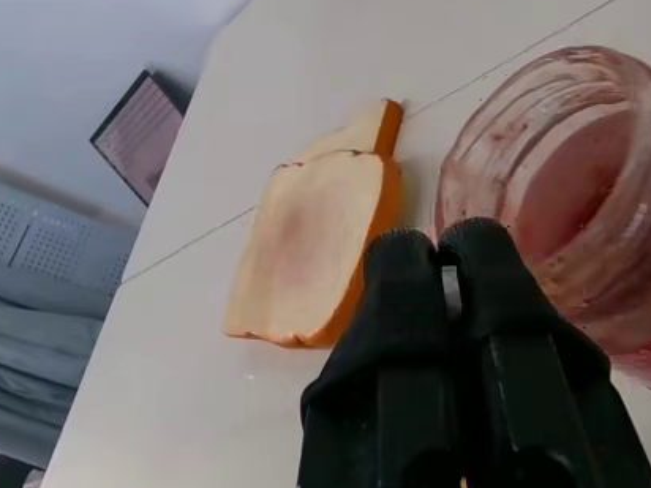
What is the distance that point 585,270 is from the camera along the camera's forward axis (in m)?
0.11

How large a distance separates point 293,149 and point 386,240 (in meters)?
0.39

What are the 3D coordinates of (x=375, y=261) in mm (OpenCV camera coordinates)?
(7, 2, 87)

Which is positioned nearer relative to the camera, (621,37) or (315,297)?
(621,37)

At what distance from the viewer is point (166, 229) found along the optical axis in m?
0.69

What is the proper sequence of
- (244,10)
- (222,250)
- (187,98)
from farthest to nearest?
(187,98) > (244,10) > (222,250)

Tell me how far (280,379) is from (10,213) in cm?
140.2

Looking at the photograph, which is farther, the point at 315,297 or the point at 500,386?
the point at 315,297

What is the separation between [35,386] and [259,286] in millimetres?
1215

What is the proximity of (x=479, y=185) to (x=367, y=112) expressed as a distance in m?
0.23

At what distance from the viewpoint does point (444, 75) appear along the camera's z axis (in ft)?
1.07

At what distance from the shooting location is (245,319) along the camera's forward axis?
1.199ft

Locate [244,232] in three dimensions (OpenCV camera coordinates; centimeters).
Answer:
(-6.1, -0.9, 48.6)

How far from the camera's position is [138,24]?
968mm

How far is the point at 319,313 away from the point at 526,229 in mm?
166

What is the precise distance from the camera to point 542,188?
13.7 centimetres

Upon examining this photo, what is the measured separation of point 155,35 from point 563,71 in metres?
0.96

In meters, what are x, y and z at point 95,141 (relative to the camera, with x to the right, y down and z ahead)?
(-0.473, -0.214, 1.313)

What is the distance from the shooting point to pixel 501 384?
6.2 centimetres

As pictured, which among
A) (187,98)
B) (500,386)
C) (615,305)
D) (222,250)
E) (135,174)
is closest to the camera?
(500,386)

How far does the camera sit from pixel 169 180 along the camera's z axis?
2.576 feet

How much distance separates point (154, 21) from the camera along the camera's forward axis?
95.6 cm

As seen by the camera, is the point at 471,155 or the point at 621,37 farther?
the point at 621,37
